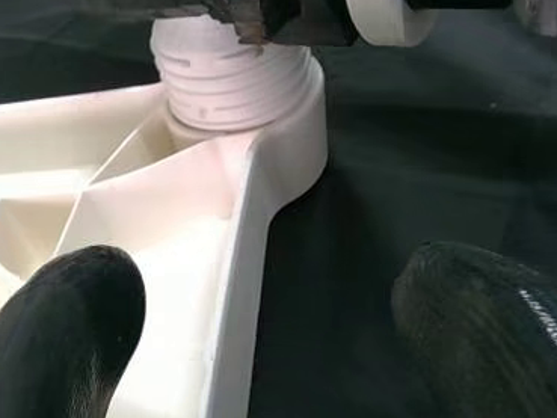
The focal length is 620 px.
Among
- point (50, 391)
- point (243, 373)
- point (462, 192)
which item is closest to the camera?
point (50, 391)

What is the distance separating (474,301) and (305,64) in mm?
155

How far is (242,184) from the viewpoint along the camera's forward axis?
7.86 inches

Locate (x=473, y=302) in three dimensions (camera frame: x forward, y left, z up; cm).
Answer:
(7.8, -2.4, -1.2)

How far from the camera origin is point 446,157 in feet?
0.84

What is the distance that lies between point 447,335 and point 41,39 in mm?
347

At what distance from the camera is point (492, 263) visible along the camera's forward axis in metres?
0.08

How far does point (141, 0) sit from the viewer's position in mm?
159

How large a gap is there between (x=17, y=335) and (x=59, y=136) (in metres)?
0.18

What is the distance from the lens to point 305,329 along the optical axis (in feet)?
0.68

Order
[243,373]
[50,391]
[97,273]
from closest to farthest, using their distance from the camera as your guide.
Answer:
[50,391]
[97,273]
[243,373]

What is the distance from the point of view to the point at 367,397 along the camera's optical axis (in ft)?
0.62

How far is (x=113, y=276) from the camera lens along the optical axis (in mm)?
89

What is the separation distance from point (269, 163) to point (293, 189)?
0.02 metres

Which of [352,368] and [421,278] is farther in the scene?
[352,368]

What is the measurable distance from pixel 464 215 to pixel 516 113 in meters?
0.06

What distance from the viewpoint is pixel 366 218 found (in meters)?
0.24

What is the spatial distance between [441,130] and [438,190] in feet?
0.12

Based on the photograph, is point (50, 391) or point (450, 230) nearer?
point (50, 391)

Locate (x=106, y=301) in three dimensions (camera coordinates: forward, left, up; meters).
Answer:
(0.083, 0.024, -0.013)

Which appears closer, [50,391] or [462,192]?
[50,391]

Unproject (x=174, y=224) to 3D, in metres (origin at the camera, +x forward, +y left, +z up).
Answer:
(0.220, 0.038, -0.005)

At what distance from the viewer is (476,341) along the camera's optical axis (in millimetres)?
77
